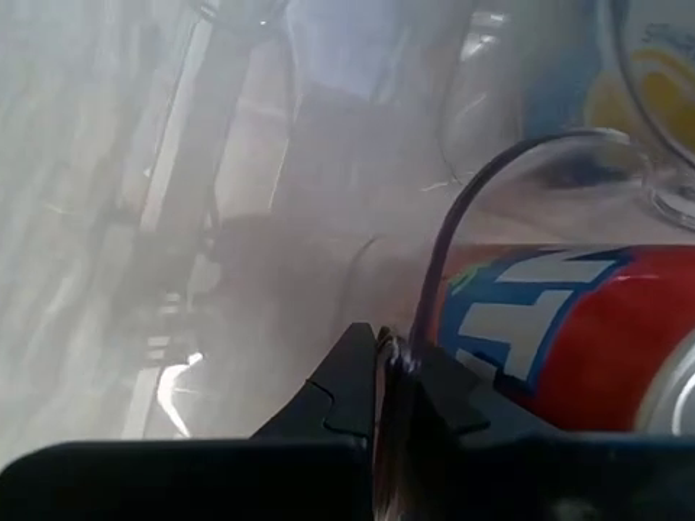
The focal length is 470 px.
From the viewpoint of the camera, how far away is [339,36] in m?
0.18

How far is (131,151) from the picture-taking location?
0.549 ft

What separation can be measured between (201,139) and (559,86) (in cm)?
14.8

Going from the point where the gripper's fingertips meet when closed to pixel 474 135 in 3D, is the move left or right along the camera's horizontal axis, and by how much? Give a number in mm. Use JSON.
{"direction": "right", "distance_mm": 45}

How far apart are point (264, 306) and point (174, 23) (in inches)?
4.31

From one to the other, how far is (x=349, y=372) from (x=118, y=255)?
0.12m

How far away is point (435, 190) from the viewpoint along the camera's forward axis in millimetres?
193

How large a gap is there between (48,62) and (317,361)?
0.476 ft

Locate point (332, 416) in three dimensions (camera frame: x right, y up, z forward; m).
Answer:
(-0.002, -0.021, 0.063)

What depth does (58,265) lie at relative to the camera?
163 millimetres

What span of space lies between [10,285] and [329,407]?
14.9cm

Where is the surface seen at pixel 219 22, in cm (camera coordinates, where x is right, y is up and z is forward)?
(-4.8, 8.9, 17.3)

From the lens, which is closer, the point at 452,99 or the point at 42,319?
the point at 42,319

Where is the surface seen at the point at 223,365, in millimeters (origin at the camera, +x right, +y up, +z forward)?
(-47, -40, 176)

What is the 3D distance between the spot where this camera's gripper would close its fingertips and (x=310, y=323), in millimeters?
77

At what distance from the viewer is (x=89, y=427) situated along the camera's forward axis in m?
0.17

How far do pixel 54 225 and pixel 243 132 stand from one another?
2.96 inches

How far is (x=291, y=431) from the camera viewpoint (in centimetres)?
5.9

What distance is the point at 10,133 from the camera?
0.520ft

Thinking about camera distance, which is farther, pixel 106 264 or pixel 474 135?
pixel 474 135

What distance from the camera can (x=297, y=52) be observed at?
7.07 inches

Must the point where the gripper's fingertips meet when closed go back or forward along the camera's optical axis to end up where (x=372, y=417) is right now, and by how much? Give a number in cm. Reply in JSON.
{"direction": "back", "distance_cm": 4.4}

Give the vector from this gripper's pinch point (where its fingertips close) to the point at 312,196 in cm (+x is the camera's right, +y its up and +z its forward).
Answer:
(-2.2, 4.4, 7.2)

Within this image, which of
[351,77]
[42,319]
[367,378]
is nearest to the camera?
[367,378]

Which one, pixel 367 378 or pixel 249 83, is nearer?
pixel 367 378

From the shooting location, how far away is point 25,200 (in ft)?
0.53

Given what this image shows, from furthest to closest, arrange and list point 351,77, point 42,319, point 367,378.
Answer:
point 351,77
point 42,319
point 367,378
